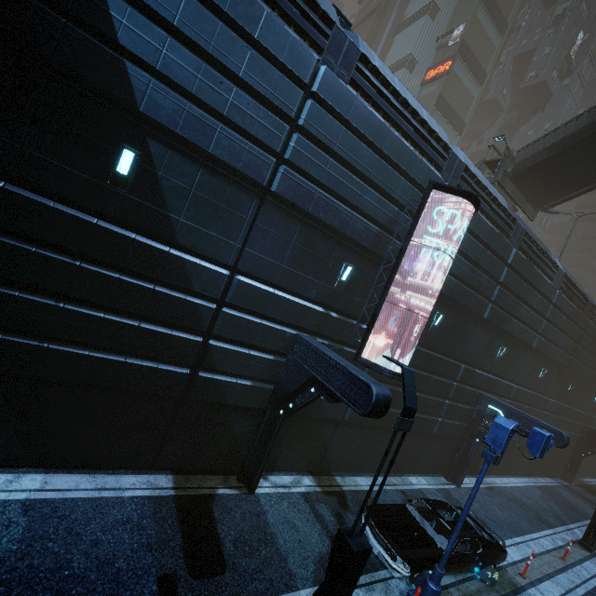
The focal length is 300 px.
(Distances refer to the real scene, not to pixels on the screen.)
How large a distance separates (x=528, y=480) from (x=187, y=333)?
26.1 meters

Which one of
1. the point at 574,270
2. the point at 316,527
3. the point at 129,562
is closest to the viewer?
the point at 129,562

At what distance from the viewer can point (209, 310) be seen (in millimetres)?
7797

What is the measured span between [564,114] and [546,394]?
39032 millimetres

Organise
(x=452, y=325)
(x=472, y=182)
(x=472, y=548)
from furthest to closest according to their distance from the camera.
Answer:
(x=452, y=325) > (x=472, y=182) > (x=472, y=548)

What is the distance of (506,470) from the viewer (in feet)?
65.2

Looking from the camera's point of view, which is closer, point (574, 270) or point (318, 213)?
point (318, 213)

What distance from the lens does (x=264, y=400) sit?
9.24 m

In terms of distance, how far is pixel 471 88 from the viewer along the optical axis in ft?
110

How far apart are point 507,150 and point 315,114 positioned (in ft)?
49.1

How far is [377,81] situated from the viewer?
9164 millimetres

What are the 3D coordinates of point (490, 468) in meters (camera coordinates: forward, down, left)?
(18.62, 10.68, -12.02)

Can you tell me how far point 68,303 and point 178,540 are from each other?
18.9 feet

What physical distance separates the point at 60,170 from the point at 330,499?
11.9 metres

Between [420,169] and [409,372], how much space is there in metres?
7.67

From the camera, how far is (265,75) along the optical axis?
7.17 metres

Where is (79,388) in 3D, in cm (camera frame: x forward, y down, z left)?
(698, 213, 512)

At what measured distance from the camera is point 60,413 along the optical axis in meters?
6.91

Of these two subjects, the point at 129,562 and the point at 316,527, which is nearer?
the point at 129,562

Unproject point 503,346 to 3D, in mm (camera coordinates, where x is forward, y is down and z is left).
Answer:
(15766, 2587, -10864)

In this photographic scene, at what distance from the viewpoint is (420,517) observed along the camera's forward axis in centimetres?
972

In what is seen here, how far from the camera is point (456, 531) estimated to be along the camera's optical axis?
277 inches

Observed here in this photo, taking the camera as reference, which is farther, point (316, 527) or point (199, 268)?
point (316, 527)
